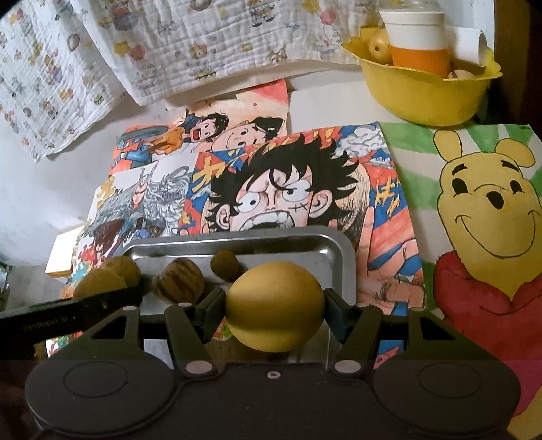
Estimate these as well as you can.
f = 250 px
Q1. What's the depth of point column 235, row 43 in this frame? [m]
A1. 0.318 metres

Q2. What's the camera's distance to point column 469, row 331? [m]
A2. 0.146 metres

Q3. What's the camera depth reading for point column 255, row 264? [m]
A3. 0.247 metres

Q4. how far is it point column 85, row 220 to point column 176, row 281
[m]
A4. 0.983 metres

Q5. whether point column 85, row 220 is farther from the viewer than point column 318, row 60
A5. yes

